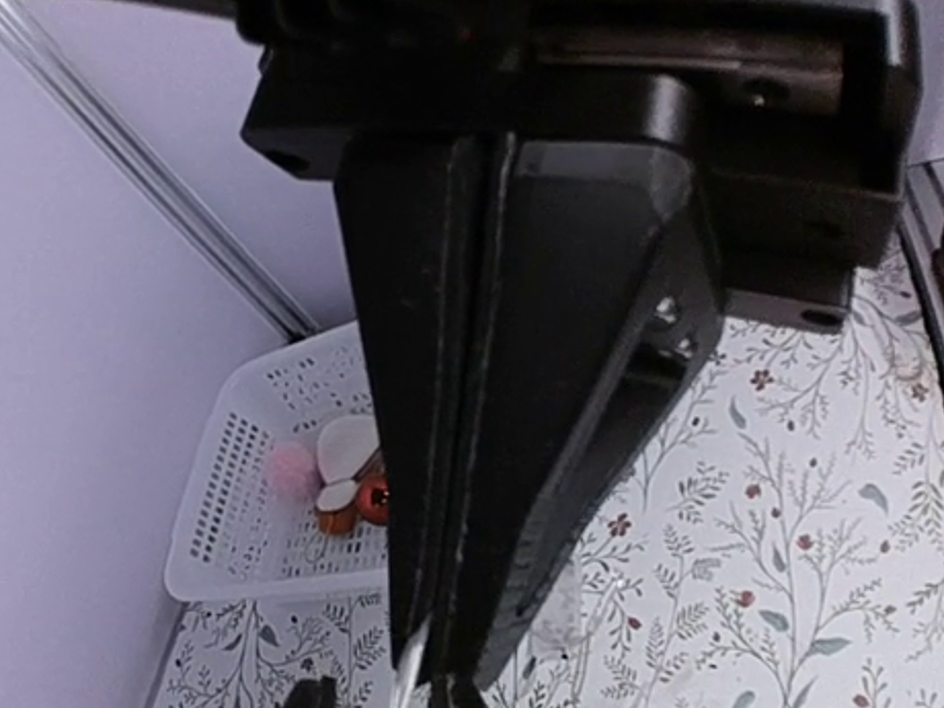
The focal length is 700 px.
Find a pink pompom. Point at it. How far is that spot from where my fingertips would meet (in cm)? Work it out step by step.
Where the fingertips would meet: at (384, 706), depth ≈ 9.4 cm
Pink pompom: at (294, 473), depth ≈ 68.0 cm
Forward = object depth - fingertip depth = 68.0 - 9.4 = 58.6 cm
Right of the fingertips ≈ -8.6 cm
Down from the fingertips ≈ 6.7 cm
Distance = √(forward² + right² + down²) = √(58.6² + (-8.6)² + 6.7²) = 59.6 cm
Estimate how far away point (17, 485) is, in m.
0.60
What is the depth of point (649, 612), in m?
0.44
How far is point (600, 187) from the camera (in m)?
0.07
